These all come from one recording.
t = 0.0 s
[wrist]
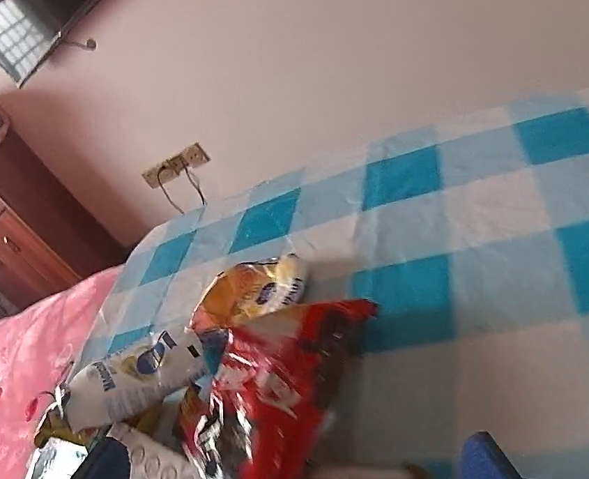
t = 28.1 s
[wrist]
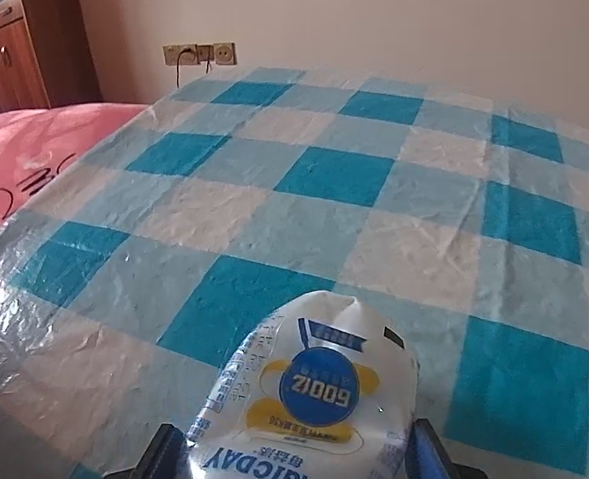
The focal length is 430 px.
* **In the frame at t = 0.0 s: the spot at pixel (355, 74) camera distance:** 1270 mm
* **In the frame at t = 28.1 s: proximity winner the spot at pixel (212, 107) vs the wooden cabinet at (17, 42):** the spot at pixel (212, 107)
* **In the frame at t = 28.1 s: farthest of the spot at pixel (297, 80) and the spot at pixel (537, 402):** the spot at pixel (297, 80)
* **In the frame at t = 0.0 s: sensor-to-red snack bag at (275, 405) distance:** 154 mm
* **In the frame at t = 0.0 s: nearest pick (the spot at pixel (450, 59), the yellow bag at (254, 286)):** the yellow bag at (254, 286)
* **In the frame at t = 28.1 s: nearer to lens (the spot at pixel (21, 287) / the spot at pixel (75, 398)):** the spot at pixel (75, 398)
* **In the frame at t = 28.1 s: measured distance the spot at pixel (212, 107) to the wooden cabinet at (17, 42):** 1820 mm
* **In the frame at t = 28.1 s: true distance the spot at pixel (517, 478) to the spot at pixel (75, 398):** 163 mm
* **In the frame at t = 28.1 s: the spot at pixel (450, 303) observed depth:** 167 mm
